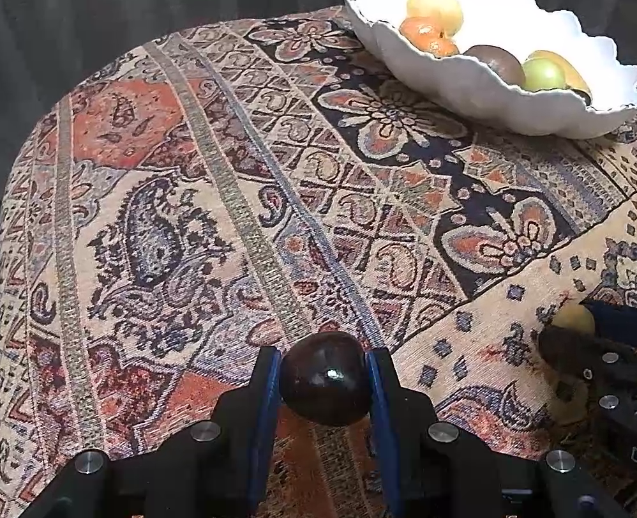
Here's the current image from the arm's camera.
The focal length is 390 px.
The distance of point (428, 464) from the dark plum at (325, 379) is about 4.1 centimeters.
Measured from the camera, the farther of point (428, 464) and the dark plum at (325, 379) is the dark plum at (325, 379).
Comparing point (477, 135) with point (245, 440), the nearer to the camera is point (245, 440).
